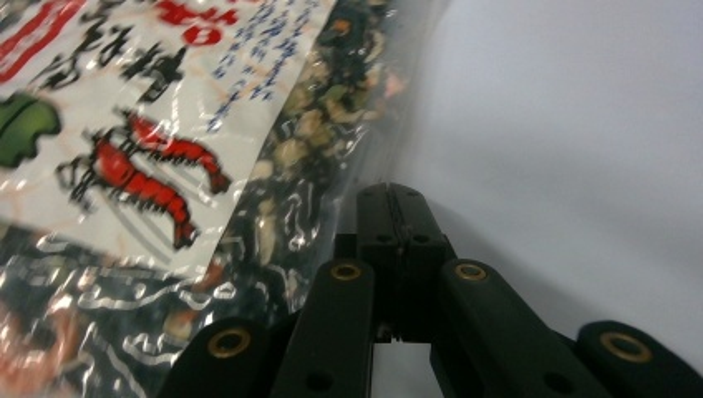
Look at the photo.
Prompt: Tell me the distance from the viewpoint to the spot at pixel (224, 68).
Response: About 5.6 inches

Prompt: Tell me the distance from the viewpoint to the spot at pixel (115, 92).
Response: About 5.4 inches

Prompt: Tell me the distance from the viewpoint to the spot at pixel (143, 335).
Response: About 3.7 inches

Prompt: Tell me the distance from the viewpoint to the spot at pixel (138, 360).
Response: About 3.6 inches

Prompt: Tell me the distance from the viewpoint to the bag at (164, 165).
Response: About 4.9 inches

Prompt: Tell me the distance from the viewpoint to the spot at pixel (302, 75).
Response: About 5.7 inches

